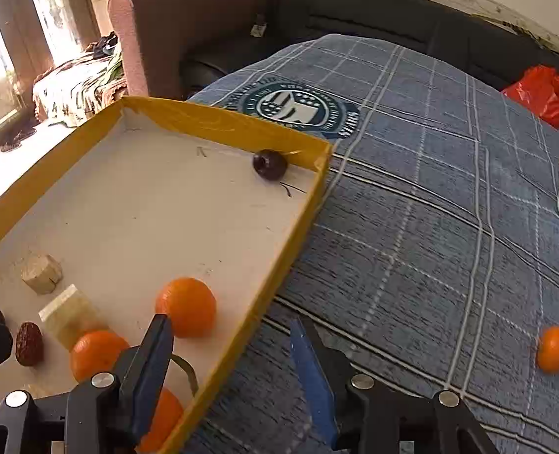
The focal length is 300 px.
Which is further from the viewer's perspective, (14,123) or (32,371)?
(14,123)

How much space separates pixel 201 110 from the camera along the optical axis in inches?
10.29

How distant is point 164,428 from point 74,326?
0.076 metres

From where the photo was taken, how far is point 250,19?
134.0 centimetres

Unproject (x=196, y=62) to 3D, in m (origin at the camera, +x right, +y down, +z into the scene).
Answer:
(-0.332, -0.723, 1.150)

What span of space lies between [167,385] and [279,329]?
0.075m

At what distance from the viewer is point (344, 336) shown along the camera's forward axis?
0.577ft

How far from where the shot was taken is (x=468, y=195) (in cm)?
26.3

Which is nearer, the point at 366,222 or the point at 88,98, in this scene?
the point at 366,222

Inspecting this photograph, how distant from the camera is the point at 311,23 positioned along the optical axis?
125.6cm

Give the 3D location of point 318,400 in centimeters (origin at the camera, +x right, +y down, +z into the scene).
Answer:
(1.3, 4.9, 7.7)

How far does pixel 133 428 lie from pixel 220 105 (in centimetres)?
34.7

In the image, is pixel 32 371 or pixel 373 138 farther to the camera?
pixel 373 138

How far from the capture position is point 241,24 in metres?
1.316

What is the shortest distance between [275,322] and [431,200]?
18.0cm

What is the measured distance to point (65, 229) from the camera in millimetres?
205

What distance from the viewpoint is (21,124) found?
6.447 feet

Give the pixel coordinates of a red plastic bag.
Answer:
(541, 93)
